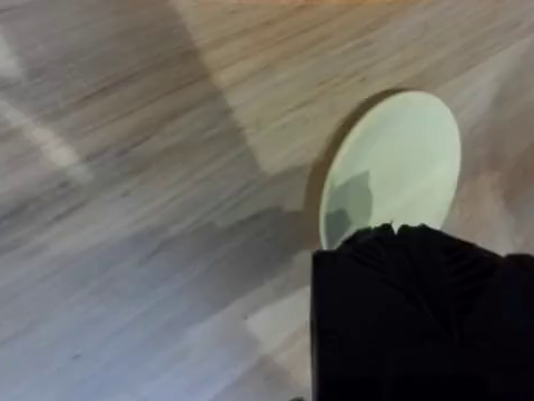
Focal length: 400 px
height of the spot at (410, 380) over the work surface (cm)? 11.0 cm
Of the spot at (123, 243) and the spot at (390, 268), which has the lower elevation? the spot at (123, 243)
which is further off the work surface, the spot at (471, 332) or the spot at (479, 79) the spot at (471, 332)
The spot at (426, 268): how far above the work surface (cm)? 8.4 cm
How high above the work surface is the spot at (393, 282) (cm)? 8.3 cm
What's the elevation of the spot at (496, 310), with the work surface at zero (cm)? 10.9 cm
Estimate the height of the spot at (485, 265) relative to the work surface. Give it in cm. 9.5 cm
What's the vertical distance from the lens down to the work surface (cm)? 14.9 cm
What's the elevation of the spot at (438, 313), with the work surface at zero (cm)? 10.0 cm
